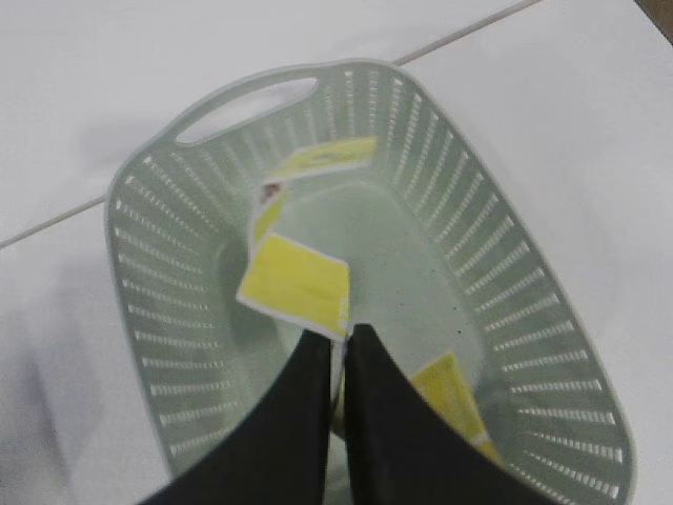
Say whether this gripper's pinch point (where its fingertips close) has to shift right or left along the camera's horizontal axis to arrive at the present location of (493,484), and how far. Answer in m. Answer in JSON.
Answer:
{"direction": "right", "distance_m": 0.020}

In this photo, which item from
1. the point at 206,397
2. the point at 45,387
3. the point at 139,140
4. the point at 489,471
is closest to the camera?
the point at 489,471

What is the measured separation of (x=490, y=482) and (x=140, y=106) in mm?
320

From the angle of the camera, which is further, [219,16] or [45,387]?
[219,16]

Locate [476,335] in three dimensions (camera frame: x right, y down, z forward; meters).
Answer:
(0.073, 0.053, 0.273)

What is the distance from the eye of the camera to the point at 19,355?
0.286m

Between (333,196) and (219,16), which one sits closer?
(333,196)

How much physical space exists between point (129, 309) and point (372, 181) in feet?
0.498

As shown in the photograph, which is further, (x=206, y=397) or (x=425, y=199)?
(x=425, y=199)

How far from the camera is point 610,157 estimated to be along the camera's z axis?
0.299 metres

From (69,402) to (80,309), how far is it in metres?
0.049

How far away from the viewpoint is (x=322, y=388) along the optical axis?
0.294 ft

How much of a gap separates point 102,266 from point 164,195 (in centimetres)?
8.2

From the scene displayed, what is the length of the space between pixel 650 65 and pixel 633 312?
0.152 m

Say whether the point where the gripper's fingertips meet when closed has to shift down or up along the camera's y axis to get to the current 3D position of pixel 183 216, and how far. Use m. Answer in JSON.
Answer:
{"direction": "up", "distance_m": 0.034}

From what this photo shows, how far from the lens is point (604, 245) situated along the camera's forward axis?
0.934 feet

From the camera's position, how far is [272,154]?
0.273 m

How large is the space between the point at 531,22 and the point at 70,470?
36.8 centimetres

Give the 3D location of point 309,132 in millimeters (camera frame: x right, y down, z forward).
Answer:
(-15, -53, 271)

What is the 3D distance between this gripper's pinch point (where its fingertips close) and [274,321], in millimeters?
167

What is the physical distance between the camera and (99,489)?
0.865 ft

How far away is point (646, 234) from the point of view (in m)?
0.285

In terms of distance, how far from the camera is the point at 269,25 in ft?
1.106

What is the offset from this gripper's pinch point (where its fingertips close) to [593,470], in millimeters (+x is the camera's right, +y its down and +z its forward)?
(95, 62, 70)

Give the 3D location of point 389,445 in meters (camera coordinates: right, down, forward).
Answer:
(0.007, 0.029, 0.072)

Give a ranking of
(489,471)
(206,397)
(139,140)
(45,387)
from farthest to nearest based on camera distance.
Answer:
1. (139,140)
2. (45,387)
3. (206,397)
4. (489,471)

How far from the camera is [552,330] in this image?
0.217m
